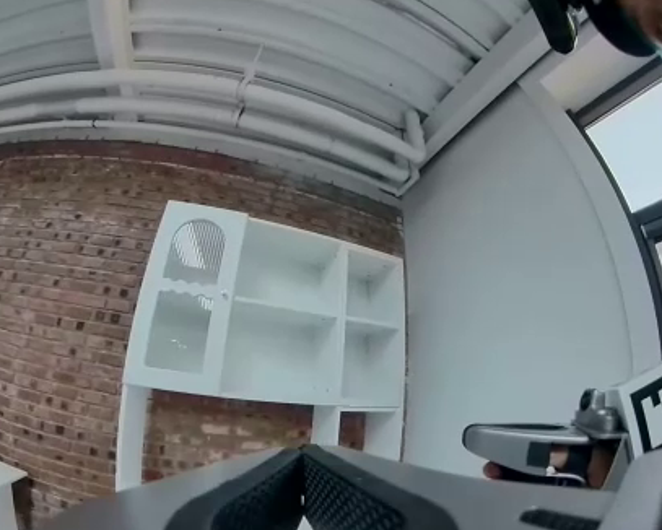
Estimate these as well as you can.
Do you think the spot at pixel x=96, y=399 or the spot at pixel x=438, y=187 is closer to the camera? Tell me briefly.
The spot at pixel x=96, y=399.
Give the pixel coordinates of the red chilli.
I can't find the red chilli in this picture.
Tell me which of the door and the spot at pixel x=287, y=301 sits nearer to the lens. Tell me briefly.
The door is the nearer one.
